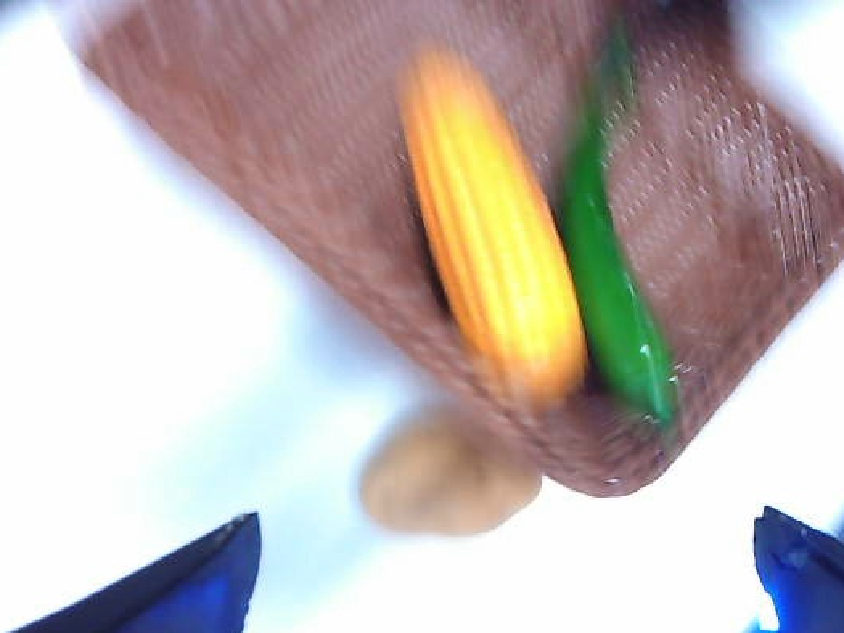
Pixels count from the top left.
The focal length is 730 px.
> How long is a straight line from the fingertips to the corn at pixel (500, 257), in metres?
Around 0.174 metres.
